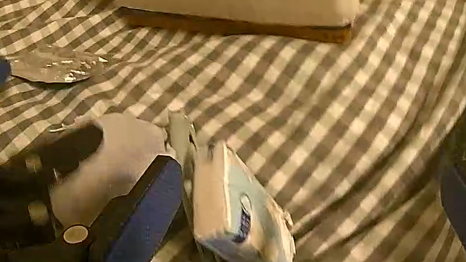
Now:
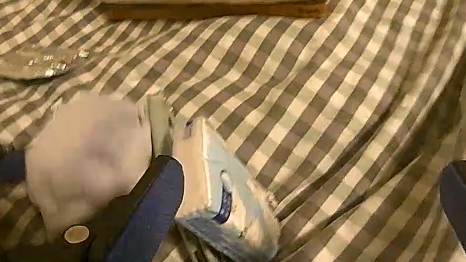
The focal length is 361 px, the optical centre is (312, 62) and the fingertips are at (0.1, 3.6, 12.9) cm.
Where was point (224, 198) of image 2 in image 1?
[243, 220]
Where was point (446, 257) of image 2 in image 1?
out of view
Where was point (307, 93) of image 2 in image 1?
[329, 118]
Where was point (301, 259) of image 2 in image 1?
out of view
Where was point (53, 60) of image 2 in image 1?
[73, 64]
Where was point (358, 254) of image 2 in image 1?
out of view
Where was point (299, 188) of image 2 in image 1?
[316, 209]
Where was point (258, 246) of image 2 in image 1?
out of view
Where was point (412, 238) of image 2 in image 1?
[422, 259]
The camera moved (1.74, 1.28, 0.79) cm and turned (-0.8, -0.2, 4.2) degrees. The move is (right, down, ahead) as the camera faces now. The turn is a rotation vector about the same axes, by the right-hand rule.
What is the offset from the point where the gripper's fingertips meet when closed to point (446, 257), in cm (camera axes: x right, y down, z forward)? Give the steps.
Match in image 1: out of view, so can't triangulate
Estimated depth ≈ 12.7 cm
Right of the camera ≈ 5.6 cm
Down from the camera ≈ 8.1 cm
Offset = (right, down, depth) − fingertips = (5.6, 8.1, 12.7) − (0.1, 3.6, 12.9) = (5.5, 4.5, -0.2) cm
Is that point where the fingertips would close? no
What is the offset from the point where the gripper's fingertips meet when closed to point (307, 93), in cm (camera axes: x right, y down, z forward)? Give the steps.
Match in image 1: (329, 118)
Lens distortion: small
With the camera's turn undone = (329, 118) rotated by (0.8, 0.2, -4.2) degrees = (334, 111)
Disparity in x = 334 − 307 = 27 px
Pixels from centre = 334 − 312 = 22 px
Depth = (focal length × move right − pixels from centre × move ahead) ÷ disparity = (361 × 1.74 − 22 × 0.79) ÷ 27 = (628.14 − 17.38) ÷ 27 = 610.76 ÷ 27 = 22.6 cm
Right of the camera = (x − centre x) × depth ÷ focal length = (307 − 312) × 22.6 ÷ 361 = -0.3 cm
Down from the camera = (y − centre y) × depth ÷ focal length = (93 − 62) × 22.6 ÷ 361 = 1.9 cm
Offset = (right, down, depth) − fingertips = (-0.3, 1.9, 22.6) − (0.1, 3.6, 12.9) = (-0.4, -1.7, 9.7) cm
Is that point where the fingertips would close? no
